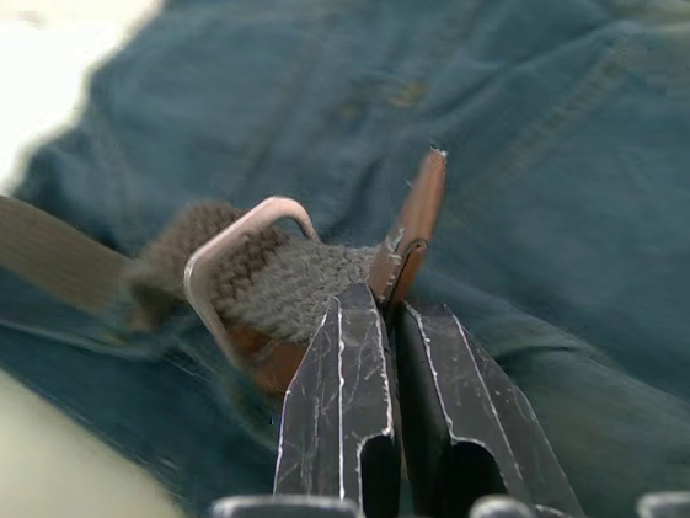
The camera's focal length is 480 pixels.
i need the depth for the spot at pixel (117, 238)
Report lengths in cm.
I'd estimate 23.1 cm.
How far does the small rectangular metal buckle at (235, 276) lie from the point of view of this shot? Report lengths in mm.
That's 136 mm.
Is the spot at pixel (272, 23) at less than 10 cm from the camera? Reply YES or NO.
NO
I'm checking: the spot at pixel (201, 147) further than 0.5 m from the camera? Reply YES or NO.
NO
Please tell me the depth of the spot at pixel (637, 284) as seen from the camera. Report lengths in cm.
Estimated at 17.1 cm.
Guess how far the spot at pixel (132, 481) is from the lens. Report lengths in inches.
Looks like 7.1 in.
